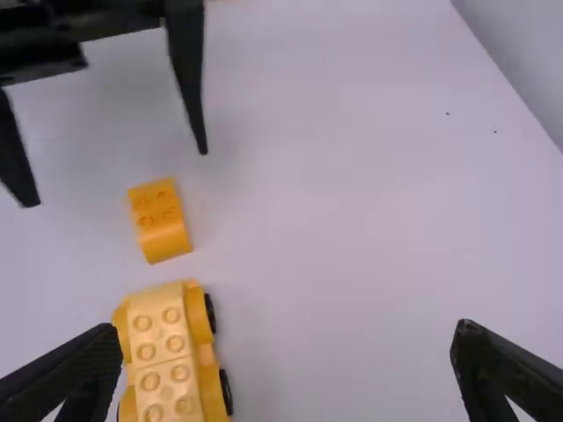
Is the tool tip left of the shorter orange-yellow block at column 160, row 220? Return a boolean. False
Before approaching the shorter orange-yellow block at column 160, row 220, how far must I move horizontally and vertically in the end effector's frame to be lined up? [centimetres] Left: 8.6 cm, down: 3.4 cm
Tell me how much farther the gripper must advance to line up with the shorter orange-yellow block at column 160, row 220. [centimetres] 14.2 cm
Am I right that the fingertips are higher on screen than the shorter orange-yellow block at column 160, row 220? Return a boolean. False
